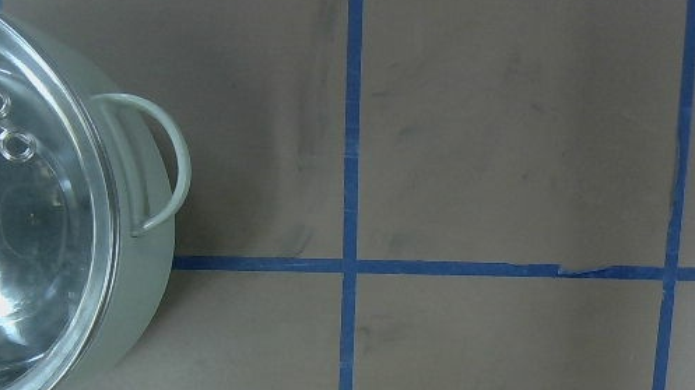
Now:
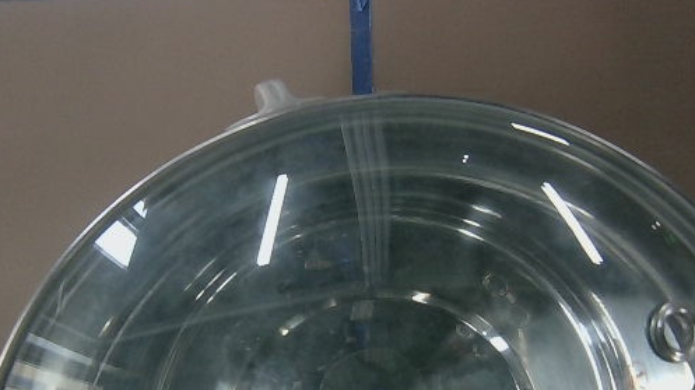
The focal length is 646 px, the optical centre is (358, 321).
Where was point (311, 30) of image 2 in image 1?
out of view
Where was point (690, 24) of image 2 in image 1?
out of view
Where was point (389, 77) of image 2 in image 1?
out of view
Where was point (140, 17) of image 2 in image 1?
out of view
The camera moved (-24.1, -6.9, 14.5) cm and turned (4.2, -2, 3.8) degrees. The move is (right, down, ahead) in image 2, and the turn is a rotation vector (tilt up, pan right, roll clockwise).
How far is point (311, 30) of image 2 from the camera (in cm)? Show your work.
In image 1: out of view, so can't triangulate
Depth ~ 30.0 cm
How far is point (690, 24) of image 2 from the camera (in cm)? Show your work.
In image 1: out of view, so can't triangulate
Depth ~ 30.3 cm
